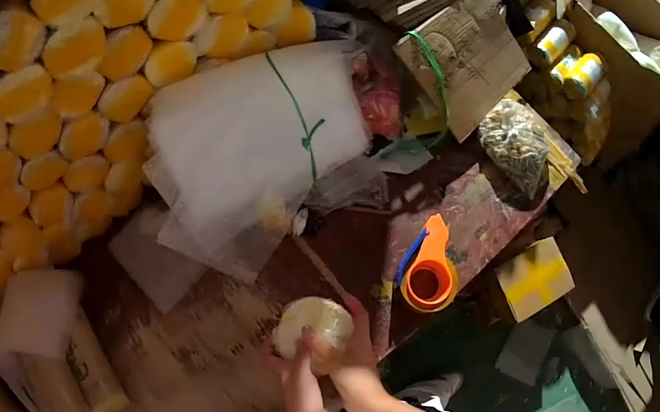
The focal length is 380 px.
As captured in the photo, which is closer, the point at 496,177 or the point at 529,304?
the point at 496,177

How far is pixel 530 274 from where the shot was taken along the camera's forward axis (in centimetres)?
107.7

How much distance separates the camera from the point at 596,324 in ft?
3.693

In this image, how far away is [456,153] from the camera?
2.501ft

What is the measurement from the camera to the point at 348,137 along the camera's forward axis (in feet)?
2.254

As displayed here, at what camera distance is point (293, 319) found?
42.0cm

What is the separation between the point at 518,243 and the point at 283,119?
110.4 cm

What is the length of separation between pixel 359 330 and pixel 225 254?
30.5cm

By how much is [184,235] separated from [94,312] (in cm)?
31.8

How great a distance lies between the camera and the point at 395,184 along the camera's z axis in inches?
29.65

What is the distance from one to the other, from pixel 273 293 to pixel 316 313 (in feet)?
0.898

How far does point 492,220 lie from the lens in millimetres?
715

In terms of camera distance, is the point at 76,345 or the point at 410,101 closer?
the point at 76,345

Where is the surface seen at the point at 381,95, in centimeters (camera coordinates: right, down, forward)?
(10.8, -22.7, 75.1)

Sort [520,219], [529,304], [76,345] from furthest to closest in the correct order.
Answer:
1. [529,304]
2. [520,219]
3. [76,345]

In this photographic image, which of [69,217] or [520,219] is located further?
[520,219]

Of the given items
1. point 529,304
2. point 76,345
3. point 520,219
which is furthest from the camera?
point 529,304

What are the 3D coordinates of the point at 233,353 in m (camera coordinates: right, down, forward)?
(-0.170, 0.261, 0.630)

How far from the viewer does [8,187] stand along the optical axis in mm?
468

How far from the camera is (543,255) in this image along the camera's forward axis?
1.088 m

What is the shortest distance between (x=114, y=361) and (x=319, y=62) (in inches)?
27.49

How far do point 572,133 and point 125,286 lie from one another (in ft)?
4.721

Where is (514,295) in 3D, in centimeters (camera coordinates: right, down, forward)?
(58.1, 25.2, 106.7)
